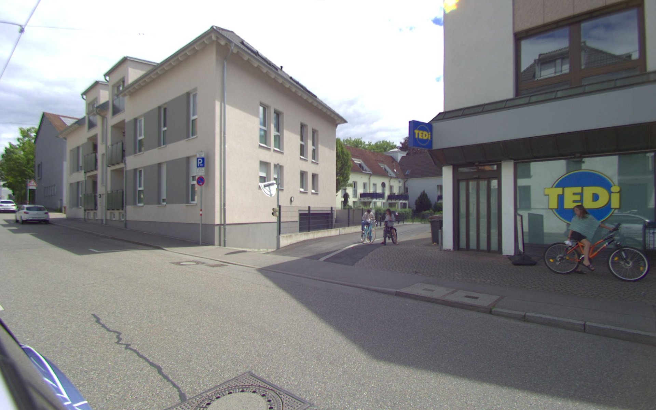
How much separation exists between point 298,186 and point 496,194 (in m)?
12.6

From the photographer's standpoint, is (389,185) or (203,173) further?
(389,185)

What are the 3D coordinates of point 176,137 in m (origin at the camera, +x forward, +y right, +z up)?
(16.25, -6.98, 3.07)

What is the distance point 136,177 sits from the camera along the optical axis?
20.1 metres

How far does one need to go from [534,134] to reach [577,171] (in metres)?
1.51

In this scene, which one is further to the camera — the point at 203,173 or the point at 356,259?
the point at 203,173

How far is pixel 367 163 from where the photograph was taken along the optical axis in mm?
53242

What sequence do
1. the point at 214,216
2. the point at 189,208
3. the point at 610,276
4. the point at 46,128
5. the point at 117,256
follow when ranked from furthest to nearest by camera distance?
the point at 46,128 > the point at 189,208 > the point at 214,216 > the point at 117,256 > the point at 610,276

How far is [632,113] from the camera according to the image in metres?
6.79

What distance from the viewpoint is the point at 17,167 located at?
5823 centimetres

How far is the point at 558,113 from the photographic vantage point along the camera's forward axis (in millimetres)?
7592

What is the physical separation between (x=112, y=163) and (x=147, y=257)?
46.5 feet

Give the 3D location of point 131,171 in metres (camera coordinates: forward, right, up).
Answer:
(20.32, -11.45, 1.87)

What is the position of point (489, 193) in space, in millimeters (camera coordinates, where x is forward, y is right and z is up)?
(9693, 4734, 276)

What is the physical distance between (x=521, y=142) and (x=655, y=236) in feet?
10.2

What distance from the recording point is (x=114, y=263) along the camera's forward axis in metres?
9.55

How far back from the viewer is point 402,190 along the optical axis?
58076mm

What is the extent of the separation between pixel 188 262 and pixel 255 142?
7875 mm

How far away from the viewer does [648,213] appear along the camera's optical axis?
292 inches

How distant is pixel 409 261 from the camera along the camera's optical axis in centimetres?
903

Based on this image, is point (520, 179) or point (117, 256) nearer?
point (520, 179)

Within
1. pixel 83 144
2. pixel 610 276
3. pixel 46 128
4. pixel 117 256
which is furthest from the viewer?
pixel 46 128

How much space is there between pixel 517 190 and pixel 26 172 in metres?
75.4
